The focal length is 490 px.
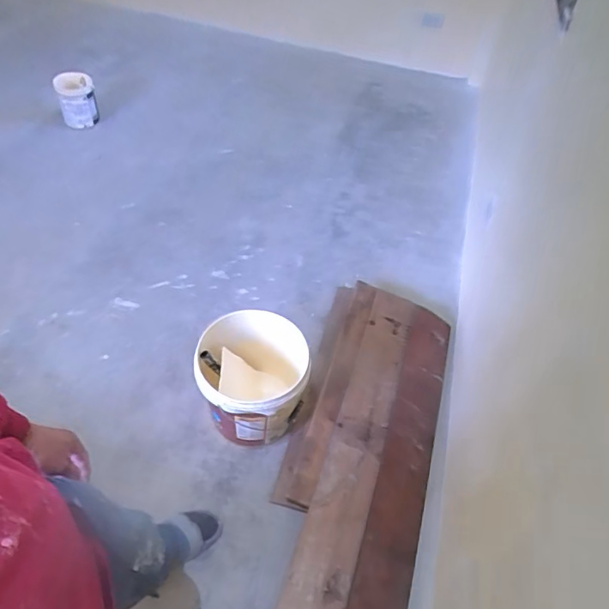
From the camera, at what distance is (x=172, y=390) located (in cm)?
152.8

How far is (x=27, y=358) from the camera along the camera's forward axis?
1.58 meters

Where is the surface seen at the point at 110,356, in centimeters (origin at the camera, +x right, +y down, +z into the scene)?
(-64.3, 17.2, 163.6)

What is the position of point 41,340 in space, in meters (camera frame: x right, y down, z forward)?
(-0.894, 0.121, 1.681)

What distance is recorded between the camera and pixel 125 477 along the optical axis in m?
1.38

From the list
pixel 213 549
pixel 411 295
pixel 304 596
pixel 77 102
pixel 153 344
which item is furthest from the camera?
pixel 77 102

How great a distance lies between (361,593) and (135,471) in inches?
27.09

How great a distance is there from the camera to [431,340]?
175.5cm

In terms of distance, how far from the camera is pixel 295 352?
1.38 meters

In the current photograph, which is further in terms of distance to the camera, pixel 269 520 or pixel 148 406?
pixel 148 406

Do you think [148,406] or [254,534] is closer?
[254,534]

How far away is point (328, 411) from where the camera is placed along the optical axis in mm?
1477

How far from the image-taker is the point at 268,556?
1.26 meters

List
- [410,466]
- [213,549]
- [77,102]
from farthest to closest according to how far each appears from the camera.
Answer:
[77,102] > [410,466] > [213,549]

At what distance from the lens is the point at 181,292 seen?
178.7cm

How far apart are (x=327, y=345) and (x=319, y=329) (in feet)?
0.31

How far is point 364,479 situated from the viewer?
1363 mm

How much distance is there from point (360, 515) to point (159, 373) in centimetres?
74.8

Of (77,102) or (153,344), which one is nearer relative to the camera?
(153,344)

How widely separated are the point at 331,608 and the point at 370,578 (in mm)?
118

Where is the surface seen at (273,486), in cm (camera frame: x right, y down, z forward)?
(-8.7, 50.5, 137.1)

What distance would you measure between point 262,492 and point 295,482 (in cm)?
10.1

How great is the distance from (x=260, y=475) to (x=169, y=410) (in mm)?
342
